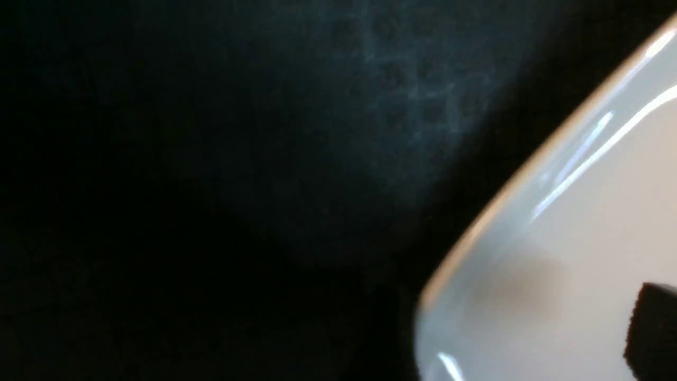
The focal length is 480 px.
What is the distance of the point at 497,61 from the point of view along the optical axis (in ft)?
0.41

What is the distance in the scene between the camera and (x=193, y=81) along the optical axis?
107 millimetres

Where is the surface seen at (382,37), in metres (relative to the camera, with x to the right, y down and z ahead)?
(0.008, -0.039, 0.115)

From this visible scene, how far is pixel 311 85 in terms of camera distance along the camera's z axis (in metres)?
0.11

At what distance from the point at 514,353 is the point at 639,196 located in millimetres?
58

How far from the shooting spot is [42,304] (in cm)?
11.1

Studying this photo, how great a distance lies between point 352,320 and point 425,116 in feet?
0.20

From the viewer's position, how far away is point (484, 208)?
13.6cm

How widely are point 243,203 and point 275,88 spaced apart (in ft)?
0.09

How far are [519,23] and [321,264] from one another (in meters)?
0.08

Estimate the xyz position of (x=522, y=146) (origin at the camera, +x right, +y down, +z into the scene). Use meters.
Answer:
(0.048, -0.015, 0.133)

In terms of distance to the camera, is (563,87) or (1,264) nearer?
(1,264)

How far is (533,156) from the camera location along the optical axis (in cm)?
13.4

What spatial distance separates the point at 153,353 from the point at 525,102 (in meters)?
0.12

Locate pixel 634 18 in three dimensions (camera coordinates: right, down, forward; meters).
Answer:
(0.078, -0.049, 0.131)

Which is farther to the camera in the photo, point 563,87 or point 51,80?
point 563,87

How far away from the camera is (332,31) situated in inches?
4.38

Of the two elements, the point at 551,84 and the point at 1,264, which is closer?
the point at 1,264

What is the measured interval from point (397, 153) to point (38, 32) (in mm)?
83

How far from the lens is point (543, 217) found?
0.430ft

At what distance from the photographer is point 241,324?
126mm
